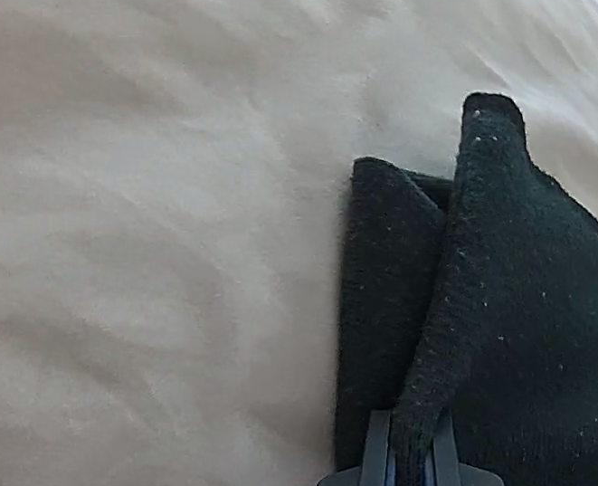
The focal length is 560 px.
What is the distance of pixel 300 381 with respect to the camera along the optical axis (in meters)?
0.128

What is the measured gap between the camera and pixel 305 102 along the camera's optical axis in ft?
0.563

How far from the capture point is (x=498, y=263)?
0.151m

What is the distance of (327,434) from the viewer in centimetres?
12.5

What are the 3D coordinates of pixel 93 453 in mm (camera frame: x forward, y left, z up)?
(92, 40, -38)

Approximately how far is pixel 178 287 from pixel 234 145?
0.152 ft

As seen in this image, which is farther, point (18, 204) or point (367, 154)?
point (367, 154)

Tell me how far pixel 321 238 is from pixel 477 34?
0.199 metres

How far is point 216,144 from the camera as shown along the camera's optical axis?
143 mm

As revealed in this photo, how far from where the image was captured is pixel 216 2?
166 mm

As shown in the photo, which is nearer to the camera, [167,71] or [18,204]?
[18,204]

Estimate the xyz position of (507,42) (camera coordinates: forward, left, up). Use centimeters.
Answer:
(30.7, -12.4, 12.7)

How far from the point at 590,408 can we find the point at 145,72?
161 mm

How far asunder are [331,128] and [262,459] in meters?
0.105

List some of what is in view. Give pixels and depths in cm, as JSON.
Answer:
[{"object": "dark green knitted garment", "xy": [569, 359], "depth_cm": 14.9}, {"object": "white bed", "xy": [17, 151], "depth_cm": 10.5}]

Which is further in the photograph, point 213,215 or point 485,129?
point 485,129

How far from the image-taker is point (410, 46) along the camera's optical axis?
0.757ft

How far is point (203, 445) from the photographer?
106mm
